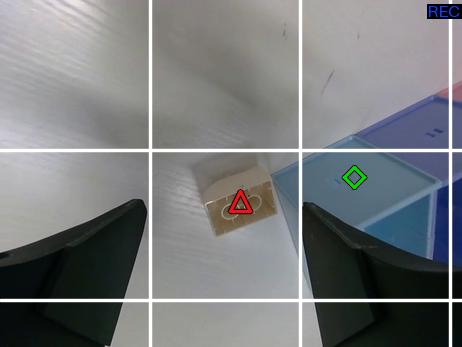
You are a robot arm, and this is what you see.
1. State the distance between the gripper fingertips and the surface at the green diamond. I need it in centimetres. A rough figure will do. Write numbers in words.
nine centimetres
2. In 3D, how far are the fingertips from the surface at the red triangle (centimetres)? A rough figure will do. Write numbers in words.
four centimetres
